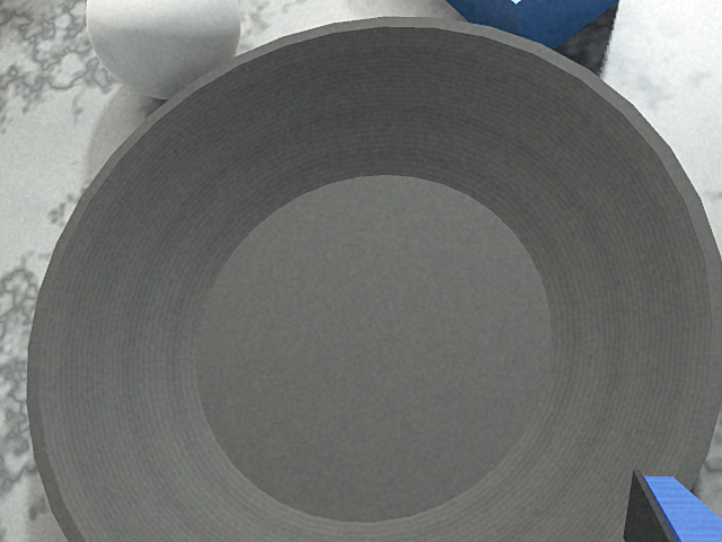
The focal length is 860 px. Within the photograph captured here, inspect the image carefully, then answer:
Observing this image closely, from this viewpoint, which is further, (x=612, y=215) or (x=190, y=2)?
(x=190, y=2)

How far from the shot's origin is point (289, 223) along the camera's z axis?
21.3 centimetres

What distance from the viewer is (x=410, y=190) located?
0.209 m

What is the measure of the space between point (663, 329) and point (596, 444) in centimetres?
2.6

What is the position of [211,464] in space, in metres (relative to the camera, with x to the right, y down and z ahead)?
(-0.033, 0.043, 0.191)

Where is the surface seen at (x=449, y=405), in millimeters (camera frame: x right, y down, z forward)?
(19, 29, 186)

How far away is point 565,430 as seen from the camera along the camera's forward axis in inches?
6.87

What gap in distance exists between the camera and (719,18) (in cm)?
21.3

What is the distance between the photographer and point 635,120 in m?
0.181

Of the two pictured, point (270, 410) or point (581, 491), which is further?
point (270, 410)

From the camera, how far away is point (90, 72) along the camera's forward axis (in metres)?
0.252

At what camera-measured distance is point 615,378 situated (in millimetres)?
173

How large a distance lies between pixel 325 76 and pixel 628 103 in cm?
7.2

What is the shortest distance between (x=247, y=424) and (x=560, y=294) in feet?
0.247

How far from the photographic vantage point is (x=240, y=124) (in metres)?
0.213

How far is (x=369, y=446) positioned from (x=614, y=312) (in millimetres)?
59
